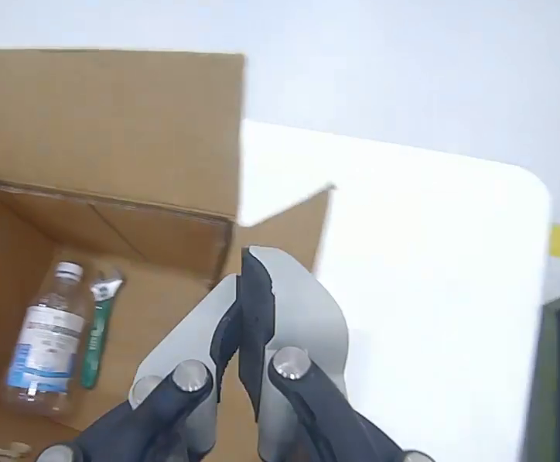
Between the surface at (540, 78) and the surface at (88, 180), which is nearer the lens?

the surface at (88, 180)

Compute the depth of the surface at (545, 461) in camera coordinates. In millimeters, please.

752 mm

Distance from camera: which is greater, the surface at (529, 279) or the surface at (376, 97)?

the surface at (376, 97)

From this vantage point, how far off is the surface at (53, 370)? In millimeters, please.

384 mm

Depth of the surface at (281, 80) from the viewer? In millimeters, please.

1432 mm

